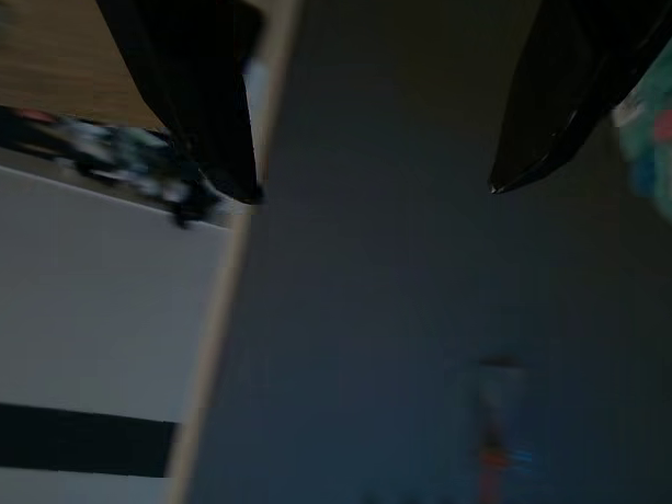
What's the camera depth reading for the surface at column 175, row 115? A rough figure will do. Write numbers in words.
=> Three inches.
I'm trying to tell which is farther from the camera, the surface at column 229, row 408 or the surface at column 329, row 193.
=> The surface at column 329, row 193.
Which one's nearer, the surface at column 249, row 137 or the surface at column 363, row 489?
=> The surface at column 249, row 137.
